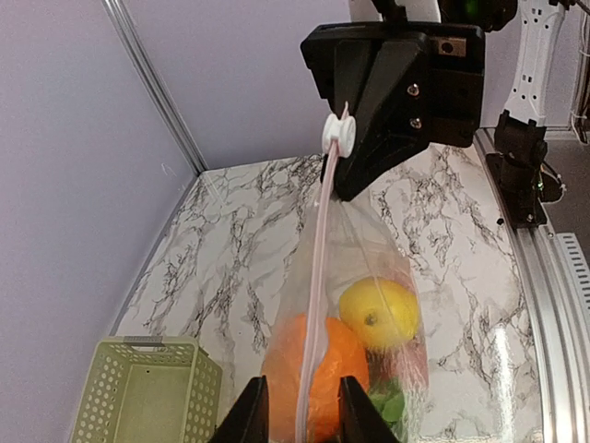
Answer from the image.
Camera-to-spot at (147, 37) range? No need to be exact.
Close to 23 inches.
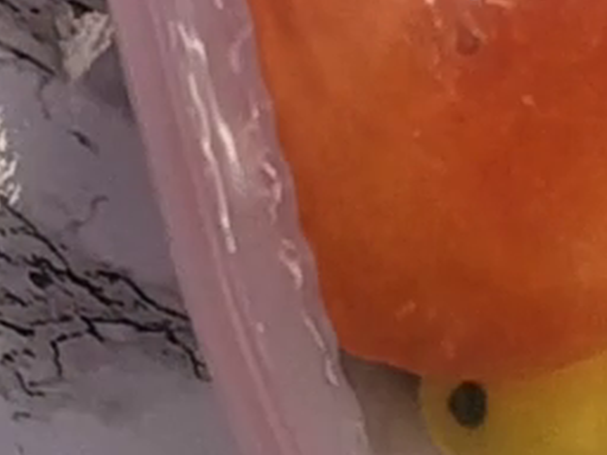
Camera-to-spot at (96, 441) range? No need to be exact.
Close to 5 inches.
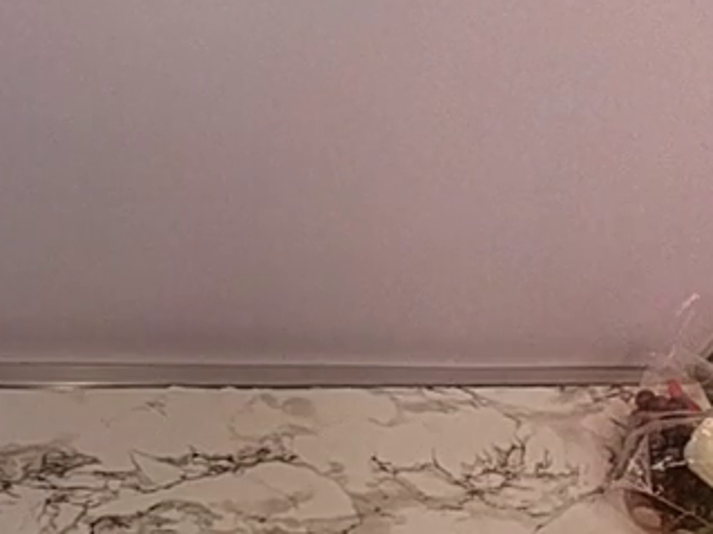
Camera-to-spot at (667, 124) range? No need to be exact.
Close to 23 inches.
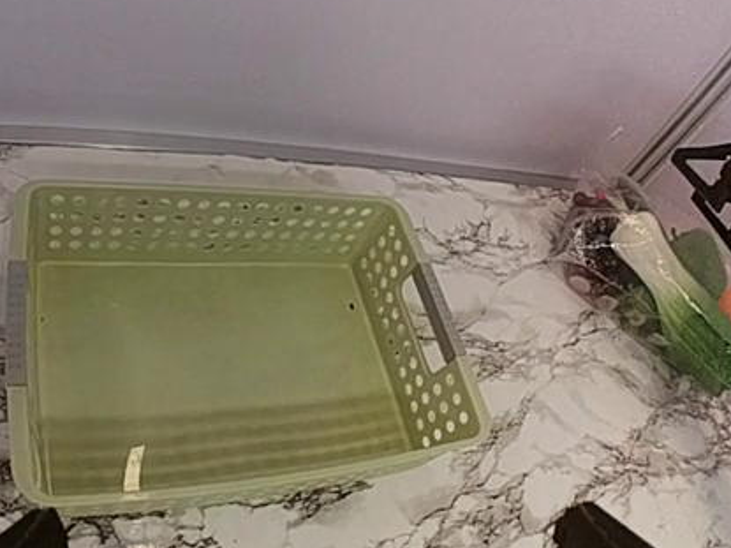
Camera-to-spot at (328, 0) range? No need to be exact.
Close to 19 inches.
